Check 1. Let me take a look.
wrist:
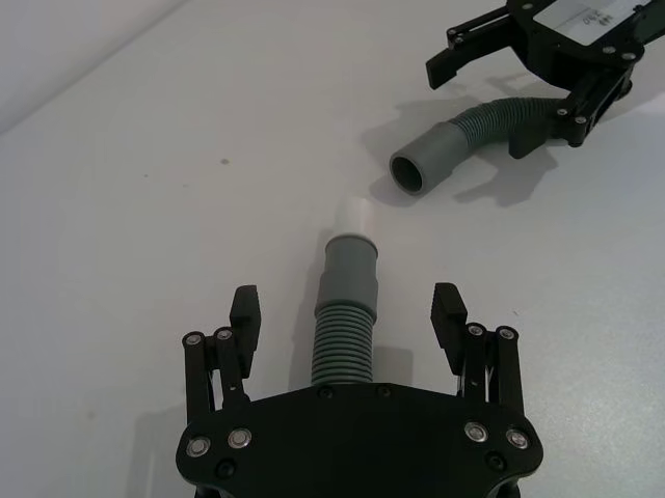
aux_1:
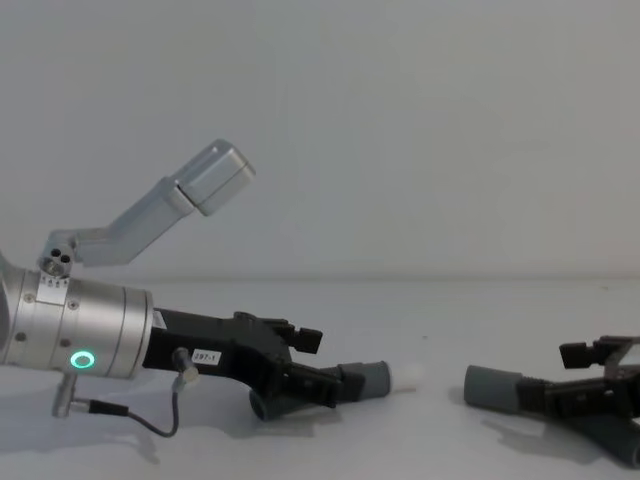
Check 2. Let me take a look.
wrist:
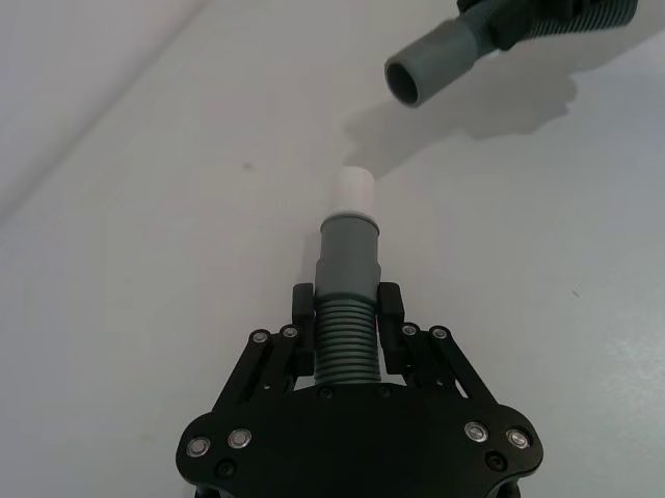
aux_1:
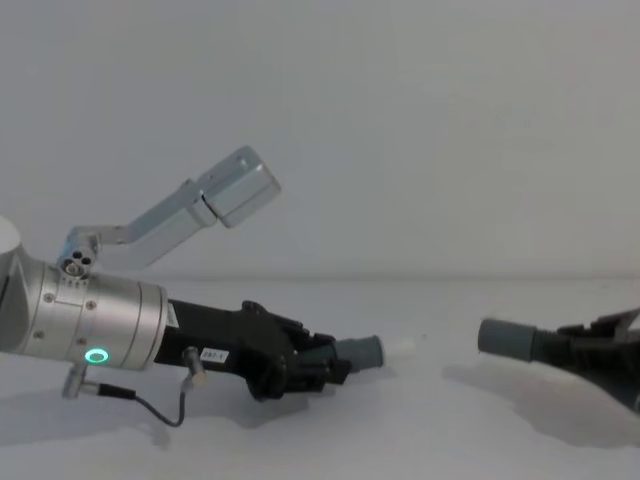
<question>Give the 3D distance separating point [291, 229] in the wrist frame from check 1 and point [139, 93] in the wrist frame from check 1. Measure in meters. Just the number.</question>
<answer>0.17</answer>
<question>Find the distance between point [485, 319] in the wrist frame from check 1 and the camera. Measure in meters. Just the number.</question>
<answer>0.19</answer>
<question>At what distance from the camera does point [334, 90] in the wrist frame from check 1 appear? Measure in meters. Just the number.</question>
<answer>0.32</answer>
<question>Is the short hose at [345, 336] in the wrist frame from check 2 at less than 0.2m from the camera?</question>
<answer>Yes.</answer>
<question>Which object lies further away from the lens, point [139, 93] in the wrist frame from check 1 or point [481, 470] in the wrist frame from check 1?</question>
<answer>point [139, 93] in the wrist frame from check 1</answer>
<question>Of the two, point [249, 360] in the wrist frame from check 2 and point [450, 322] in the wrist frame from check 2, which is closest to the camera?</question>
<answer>point [249, 360] in the wrist frame from check 2</answer>
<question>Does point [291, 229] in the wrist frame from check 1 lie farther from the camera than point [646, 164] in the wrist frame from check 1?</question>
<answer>No.</answer>
